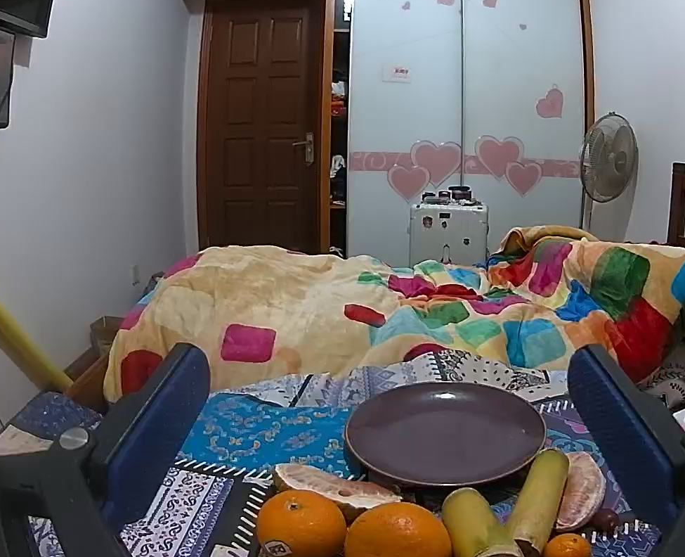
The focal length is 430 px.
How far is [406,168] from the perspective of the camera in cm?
218.0

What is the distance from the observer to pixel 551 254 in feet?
3.351

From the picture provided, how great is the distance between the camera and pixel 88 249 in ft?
5.289

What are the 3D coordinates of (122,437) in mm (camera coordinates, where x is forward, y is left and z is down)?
(79, 47, 35)

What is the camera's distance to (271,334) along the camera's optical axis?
2.423 feet

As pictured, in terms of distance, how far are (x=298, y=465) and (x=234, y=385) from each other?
0.331 metres

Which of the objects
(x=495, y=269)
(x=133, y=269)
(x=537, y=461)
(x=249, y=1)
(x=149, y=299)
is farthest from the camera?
(x=249, y=1)

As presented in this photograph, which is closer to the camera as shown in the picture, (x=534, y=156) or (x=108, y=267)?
(x=108, y=267)

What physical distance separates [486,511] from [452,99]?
2.185 m

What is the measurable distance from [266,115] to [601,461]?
2.741m

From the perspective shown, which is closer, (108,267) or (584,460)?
(584,460)

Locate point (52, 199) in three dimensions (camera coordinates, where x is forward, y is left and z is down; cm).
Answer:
(131.9, 108.5, -24.8)

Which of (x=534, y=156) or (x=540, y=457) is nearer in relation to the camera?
(x=540, y=457)

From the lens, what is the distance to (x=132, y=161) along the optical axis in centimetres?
199.1

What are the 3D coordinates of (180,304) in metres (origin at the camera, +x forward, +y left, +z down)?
(0.812, 0.319, 0.056)

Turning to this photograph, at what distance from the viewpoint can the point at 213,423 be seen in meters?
0.441

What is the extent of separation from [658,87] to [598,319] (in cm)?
150.6

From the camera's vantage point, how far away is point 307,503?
0.273 m

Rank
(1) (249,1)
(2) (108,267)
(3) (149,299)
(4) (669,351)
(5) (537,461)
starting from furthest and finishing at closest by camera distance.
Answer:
(1) (249,1) > (2) (108,267) > (3) (149,299) > (4) (669,351) > (5) (537,461)

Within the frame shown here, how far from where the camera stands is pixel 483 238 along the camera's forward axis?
1860 mm

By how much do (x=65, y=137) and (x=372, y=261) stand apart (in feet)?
4.151

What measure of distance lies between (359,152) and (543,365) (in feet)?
5.650

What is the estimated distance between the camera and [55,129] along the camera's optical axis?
4.201 ft
